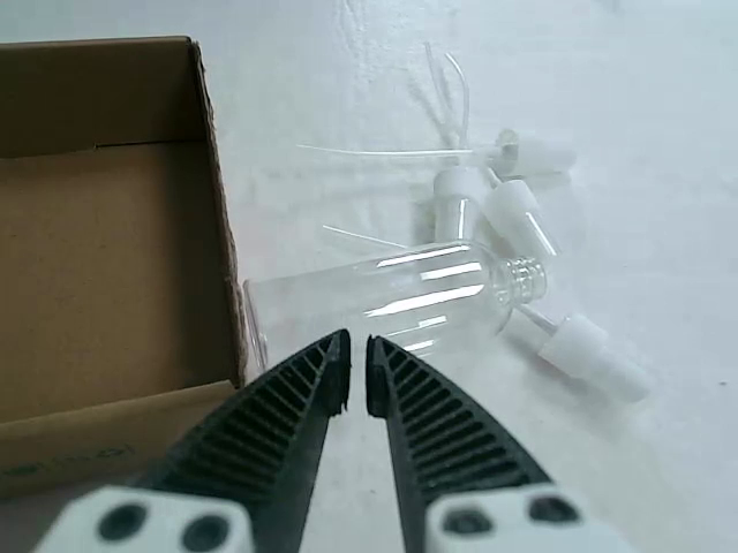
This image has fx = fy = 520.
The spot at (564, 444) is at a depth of 20cm.
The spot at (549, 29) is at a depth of 35cm.
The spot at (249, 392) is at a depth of 11cm.
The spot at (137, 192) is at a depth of 23cm.
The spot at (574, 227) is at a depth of 26cm.
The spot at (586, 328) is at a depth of 20cm.
